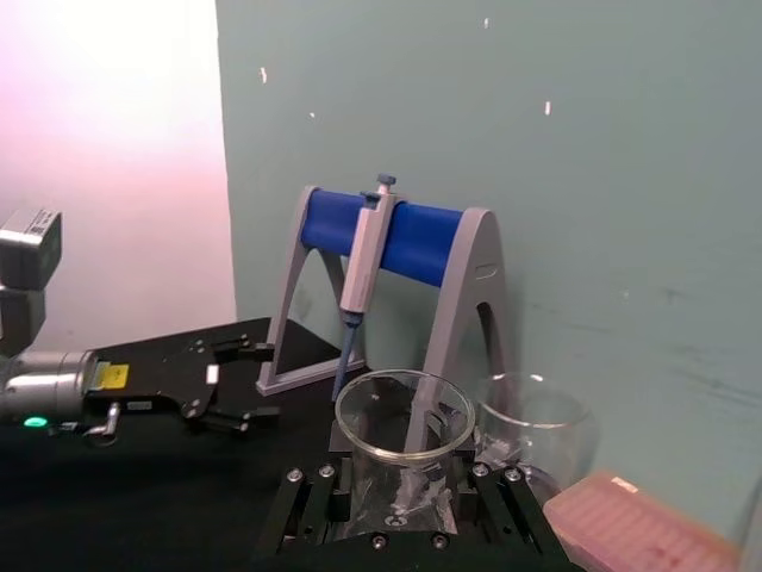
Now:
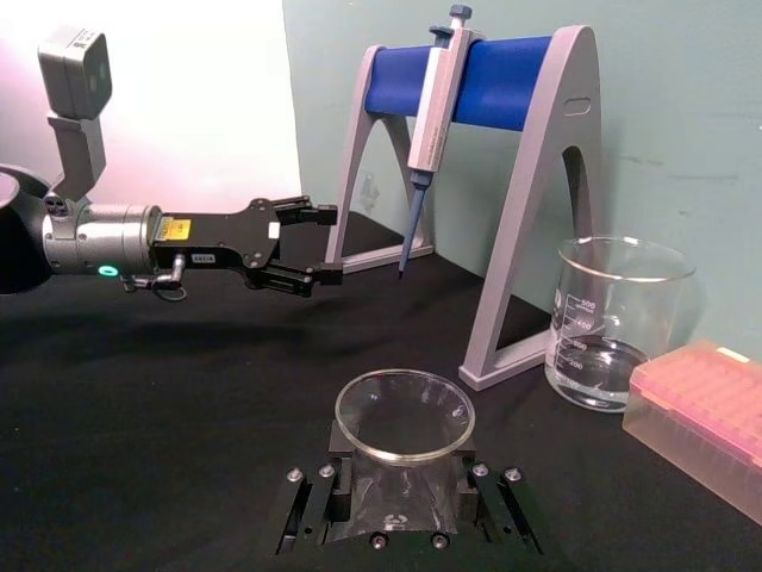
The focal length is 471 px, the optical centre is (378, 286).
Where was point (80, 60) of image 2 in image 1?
[36, 244]
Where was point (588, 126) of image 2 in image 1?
[496, 287]
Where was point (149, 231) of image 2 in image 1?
[84, 381]
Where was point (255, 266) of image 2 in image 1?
[193, 415]
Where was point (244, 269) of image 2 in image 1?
[182, 417]
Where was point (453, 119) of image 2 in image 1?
[381, 266]
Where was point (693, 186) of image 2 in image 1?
[583, 334]
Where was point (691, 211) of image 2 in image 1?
[583, 354]
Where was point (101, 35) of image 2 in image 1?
[58, 215]
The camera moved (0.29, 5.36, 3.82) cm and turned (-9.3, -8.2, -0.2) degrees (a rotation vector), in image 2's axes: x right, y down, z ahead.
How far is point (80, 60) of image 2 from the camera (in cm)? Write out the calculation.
Match in image 1: (36, 244)
Lens distortion: small
Without the rotation = (36, 244) rotated by (9.3, 8.2, 0.2) degrees = (123, 171)
Parallax in y = 171 − 60 = 111 px
Pixels from centre = 171 − 286 = -115 px
Depth = (focal length × move down − pixels from centre × move ahead) ÷ parallax = (471 × 5.36 − (-115) × 3.82) ÷ 111 = (2524.56 − (-439.3)) ÷ 111 = 2963.86 ÷ 111 = 26.7 cm
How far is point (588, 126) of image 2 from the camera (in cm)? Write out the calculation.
Match in image 1: (496, 287)
Lens distortion: small
Without the rotation = (496, 287) rotated by (9.3, 8.2, 0.2) degrees = (573, 208)
Parallax in y = 208 − 126 = 82 px
Pixels from centre = 208 − 286 = -78 px
Depth = (focal length × move down − pixels from centre × move ahead) ÷ parallax = (471 × 5.36 − (-78) × 3.82) ÷ 82 = (2524.56 − (-297.96)) ÷ 82 = 2822.52 ÷ 82 = 34.4 cm
